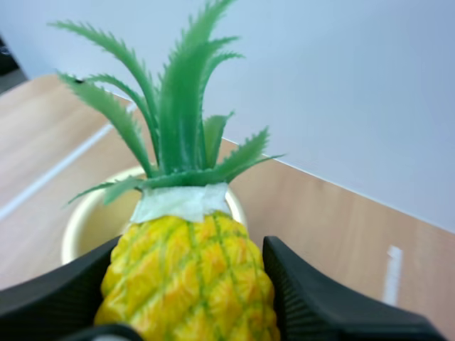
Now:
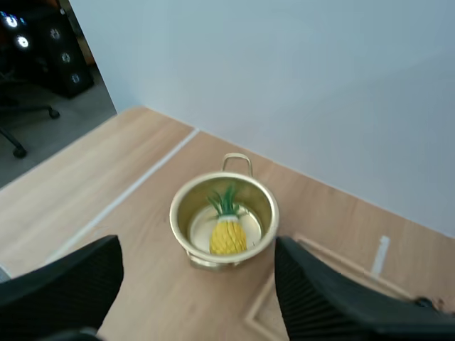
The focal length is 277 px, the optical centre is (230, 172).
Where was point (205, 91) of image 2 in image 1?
[135, 46]
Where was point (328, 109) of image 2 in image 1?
[318, 63]
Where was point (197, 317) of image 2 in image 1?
out of view
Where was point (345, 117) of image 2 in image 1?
[344, 75]
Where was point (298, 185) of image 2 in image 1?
[272, 177]
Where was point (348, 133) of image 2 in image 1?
[346, 101]
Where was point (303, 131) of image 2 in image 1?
[279, 99]
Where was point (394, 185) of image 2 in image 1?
[408, 176]
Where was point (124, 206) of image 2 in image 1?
[11, 222]
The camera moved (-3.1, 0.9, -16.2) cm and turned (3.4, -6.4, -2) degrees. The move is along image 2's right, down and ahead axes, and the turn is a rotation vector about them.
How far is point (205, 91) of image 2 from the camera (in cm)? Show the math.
In image 1: (135, 46)
Lens distortion: small
With the camera's turn undone = (135, 46) rotated by (-3.4, 6.4, 2) degrees = (174, 66)
Shift in x = 174 − 205 = -31 px
Pixels from centre = 174 − 230 = -56 px
Depth = (focal length × move right − pixels from centre × move ahead) / shift = (277 × (-3.1) − (-56) × (-16.2)) / (-31) = (-858.7 − 907.2) / (-31) = -1765.9 / (-31) = 57.0 cm
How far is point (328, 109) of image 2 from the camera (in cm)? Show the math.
In image 1: (318, 63)
Lens distortion: small
With the camera's turn undone = (318, 63) rotated by (-3.4, 6.4, 2) degrees = (355, 81)
Shift in y = 81 − 109 = -28 px
Pixels from centre = 81 − 172 = -91 px
Depth = (focal length × move down − pixels from centre × move ahead) / shift = (277 × 0.9 − (-91) × (-16.2)) / (-28) = (249.3 − 1474.2) / (-28) = -1224.9 / (-28) = 43.7 cm
